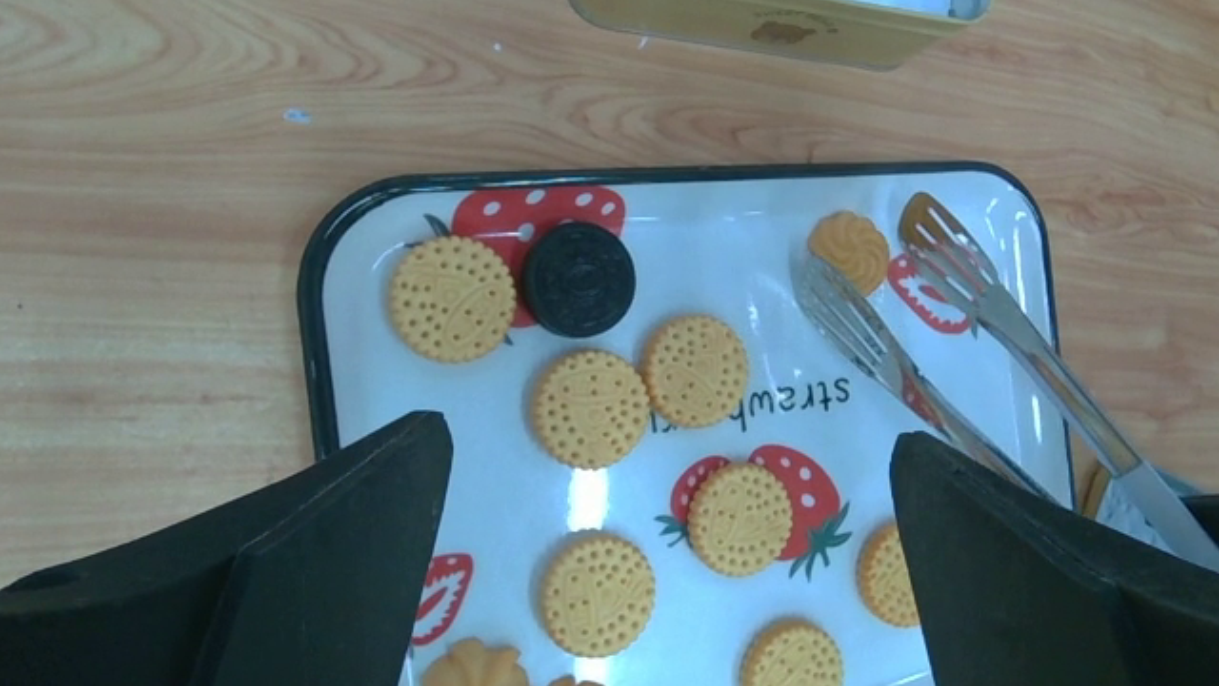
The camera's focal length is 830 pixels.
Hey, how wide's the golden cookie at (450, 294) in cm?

4.6 centimeters

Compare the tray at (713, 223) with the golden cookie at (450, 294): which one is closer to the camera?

the golden cookie

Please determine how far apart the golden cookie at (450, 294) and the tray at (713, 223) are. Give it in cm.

12.0 centimeters

